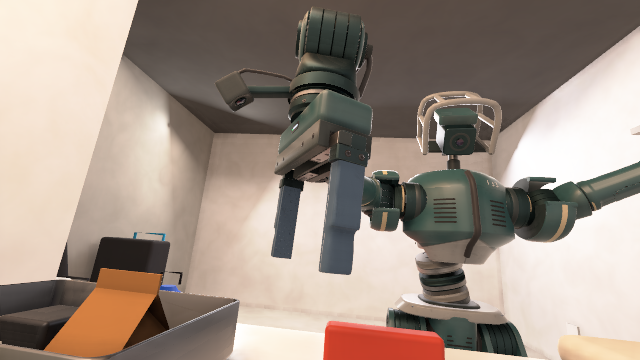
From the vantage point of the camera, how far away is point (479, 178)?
0.704 m

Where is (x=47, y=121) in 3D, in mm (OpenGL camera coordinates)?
(-1022, 219, -1001)

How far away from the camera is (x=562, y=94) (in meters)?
2.988

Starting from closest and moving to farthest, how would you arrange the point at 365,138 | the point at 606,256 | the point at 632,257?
the point at 365,138 < the point at 632,257 < the point at 606,256

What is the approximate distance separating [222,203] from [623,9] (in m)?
5.195

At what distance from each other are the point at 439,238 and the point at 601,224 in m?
2.875

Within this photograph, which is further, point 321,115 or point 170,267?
point 170,267

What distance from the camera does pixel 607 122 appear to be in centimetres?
243.9

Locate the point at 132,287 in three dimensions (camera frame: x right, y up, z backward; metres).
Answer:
(-0.141, -0.081, -0.200)

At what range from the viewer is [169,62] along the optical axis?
313.6cm

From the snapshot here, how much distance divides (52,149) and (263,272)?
12.275 feet

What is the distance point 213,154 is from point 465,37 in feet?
14.076

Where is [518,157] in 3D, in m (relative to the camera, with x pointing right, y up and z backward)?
(2.774, 0.314, -3.730)

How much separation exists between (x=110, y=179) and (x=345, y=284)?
3.426 m

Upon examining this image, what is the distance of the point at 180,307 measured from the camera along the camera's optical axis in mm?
278

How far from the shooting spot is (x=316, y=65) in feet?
0.782

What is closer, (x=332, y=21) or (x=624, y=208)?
(x=332, y=21)

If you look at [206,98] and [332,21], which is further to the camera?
[206,98]

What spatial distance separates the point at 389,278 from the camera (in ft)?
13.652

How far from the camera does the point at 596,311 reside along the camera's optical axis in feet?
8.064

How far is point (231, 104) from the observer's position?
0.241m

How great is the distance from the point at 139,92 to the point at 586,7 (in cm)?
449.7

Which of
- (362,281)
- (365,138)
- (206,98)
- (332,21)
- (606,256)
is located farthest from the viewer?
(362,281)
